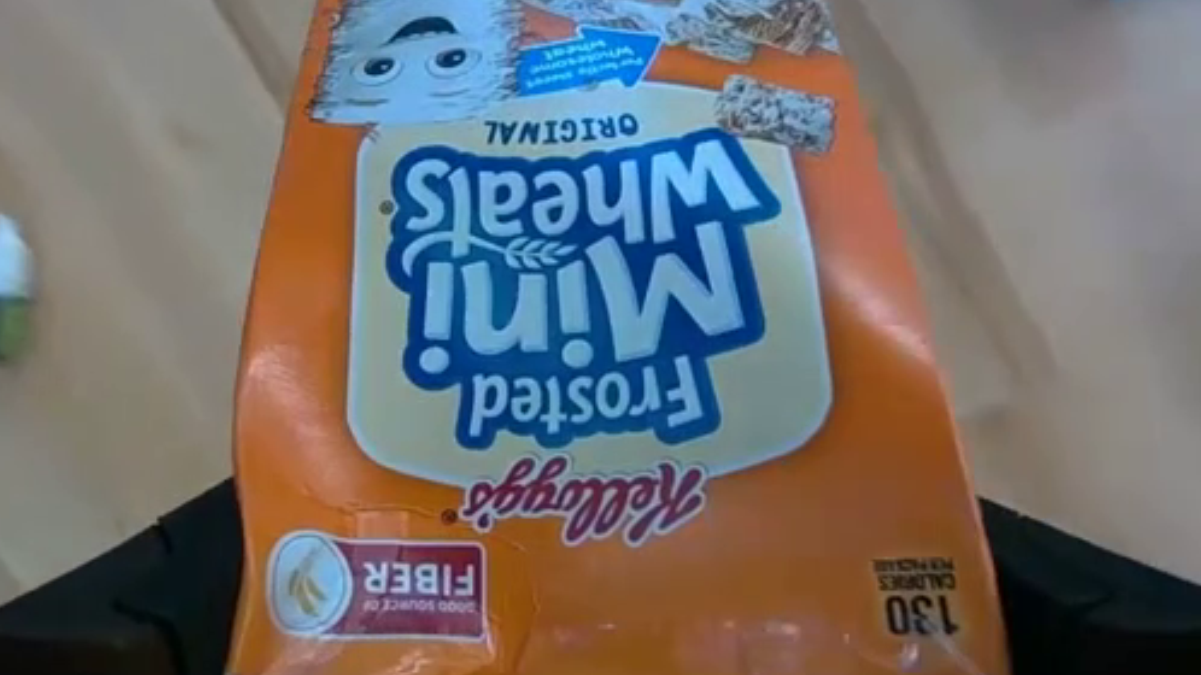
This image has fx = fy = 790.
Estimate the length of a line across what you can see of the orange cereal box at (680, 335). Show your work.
Actual span ≈ 5.9 cm
Edge pixels: (244, 335), (927, 335)
Span in the image = 927 − 244 = 683 px
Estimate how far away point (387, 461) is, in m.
0.064
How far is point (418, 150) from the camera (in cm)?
7.7
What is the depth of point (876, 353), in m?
0.065
